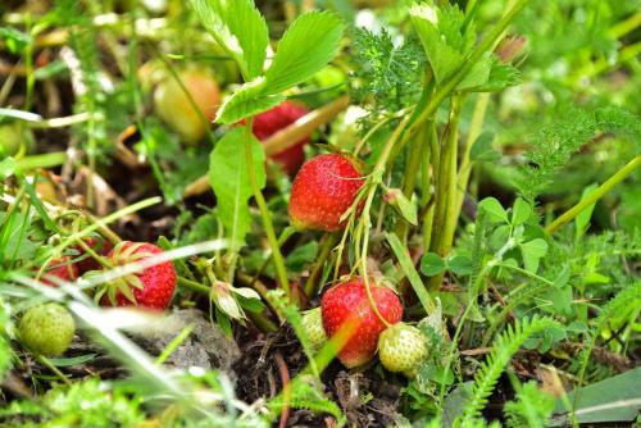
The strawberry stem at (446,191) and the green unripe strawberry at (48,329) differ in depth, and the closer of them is the green unripe strawberry.
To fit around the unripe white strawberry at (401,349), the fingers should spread 1.8 centimeters.
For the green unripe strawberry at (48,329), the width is 1.9 centimeters.
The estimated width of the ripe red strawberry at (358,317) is 2.8 centimeters.
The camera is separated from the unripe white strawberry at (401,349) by 46.3 centimeters.
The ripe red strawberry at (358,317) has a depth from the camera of 46.8 centimeters.
